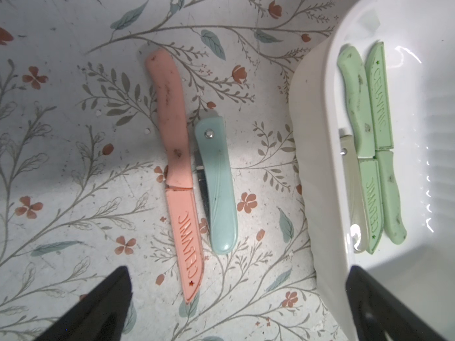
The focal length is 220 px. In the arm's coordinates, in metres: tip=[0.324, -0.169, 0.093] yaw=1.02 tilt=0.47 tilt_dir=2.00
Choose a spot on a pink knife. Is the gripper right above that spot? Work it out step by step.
Pink knife: pixel (175, 147)
Where the gripper would land: (212, 219)
Offset right in the picture ≈ -0.025 m
Offset up in the picture ≈ 0.049 m
Picture right, in the arm's axes = (cos(yaw), sin(yaw)) = (cos(1.02), sin(1.02)) = (0.523, 0.852)
Picture up, in the arm's axes = (-sin(yaw), cos(yaw)) = (-0.852, 0.523)
Move = offset right × picture right + offset up × picture up = -0.025 × (0.523, 0.852) + 0.049 × (-0.852, 0.523) = (-0.055, 0.004) m
New position = tip + move = (0.324, -0.169) + (-0.055, 0.004) = (0.269, -0.165) m
Distance to move = √((-0.055)² + 0.004²) = 0.055 m
Lined up (within 0.02 m)? 0.055 ≥ 0.02, so no
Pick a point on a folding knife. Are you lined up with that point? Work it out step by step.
Folding knife: pixel (218, 187)
Where the gripper would land: (212, 219)
Offset right in the picture ≈ 0.004 m
Offset up in the picture ≈ 0.021 m
Picture right, in the arm's axes = (cos(yaw), sin(yaw)) = (cos(1.02), sin(1.02)) = (0.523, 0.852)
Picture up, in the arm's axes = (-sin(yaw), cos(yaw)) = (-0.852, 0.523)
Move = offset right × picture right + offset up × picture up = 0.004 × (0.523, 0.852) + 0.021 × (-0.852, 0.523) = (-0.016, 0.014) m
New position = tip + move = (0.324, -0.169) + (-0.016, 0.014) = (0.308, -0.155) m
Distance to move = √((-0.016)² + 0.014²) = 0.021 m
Lined up (within 0.02 m)? 0.021 ≥ 0.02, so no
